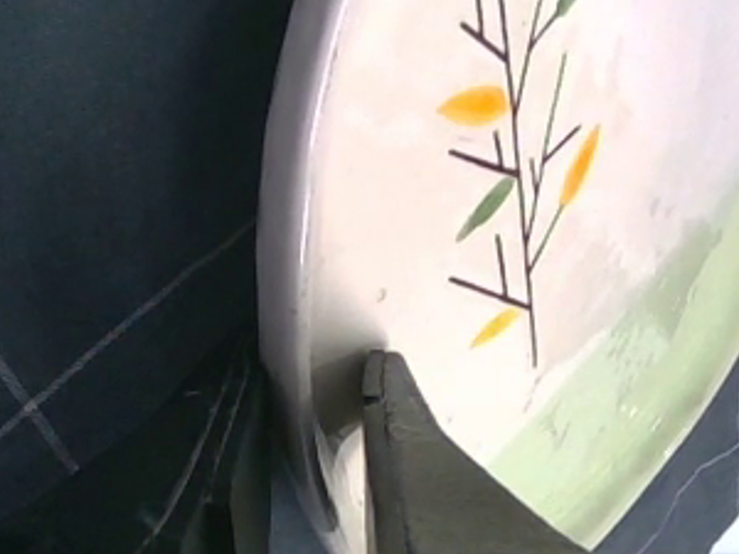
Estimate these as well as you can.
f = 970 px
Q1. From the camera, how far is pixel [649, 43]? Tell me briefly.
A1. Measured from the camera, pixel [649, 43] is 0.185 metres away.

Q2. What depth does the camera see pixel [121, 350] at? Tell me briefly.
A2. The range from the camera to pixel [121, 350] is 0.135 metres.

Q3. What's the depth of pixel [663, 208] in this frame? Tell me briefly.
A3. The camera sees pixel [663, 208] at a depth of 0.217 metres.

